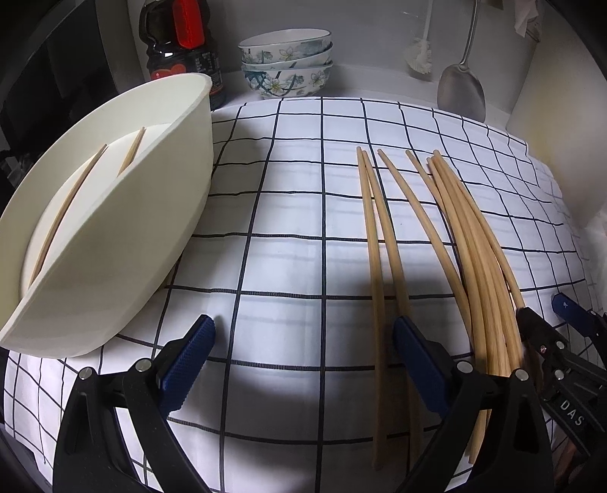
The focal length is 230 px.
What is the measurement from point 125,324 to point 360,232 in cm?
15.7

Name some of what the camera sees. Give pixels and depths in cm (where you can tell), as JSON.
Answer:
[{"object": "dark sauce bottle", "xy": [182, 57]}, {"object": "cream oval container", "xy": [114, 227], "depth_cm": 6.5}, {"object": "hanging metal spatula", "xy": [461, 90], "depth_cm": 20.7}, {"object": "white brush", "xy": [418, 57]}, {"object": "white checked cloth", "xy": [295, 197], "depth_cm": 16.4}]

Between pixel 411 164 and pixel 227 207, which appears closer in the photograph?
pixel 227 207

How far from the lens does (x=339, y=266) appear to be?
0.444ft

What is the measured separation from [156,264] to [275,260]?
6.8 centimetres

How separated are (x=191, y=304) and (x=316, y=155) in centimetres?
15.6

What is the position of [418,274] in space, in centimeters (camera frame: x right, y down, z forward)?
(7.2, 1.3, 13.2)

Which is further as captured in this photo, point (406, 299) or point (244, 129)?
point (244, 129)

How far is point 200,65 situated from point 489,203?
0.364 metres

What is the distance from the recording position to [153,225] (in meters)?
0.089

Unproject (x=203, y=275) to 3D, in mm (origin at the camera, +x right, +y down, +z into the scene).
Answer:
(-60, 13, 131)

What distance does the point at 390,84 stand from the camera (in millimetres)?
291

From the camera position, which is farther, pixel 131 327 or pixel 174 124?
pixel 131 327

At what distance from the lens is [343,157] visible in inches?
7.52

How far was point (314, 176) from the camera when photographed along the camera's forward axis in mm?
177

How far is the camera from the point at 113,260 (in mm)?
71

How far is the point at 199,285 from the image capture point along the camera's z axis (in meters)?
0.128

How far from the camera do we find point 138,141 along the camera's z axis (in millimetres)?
183
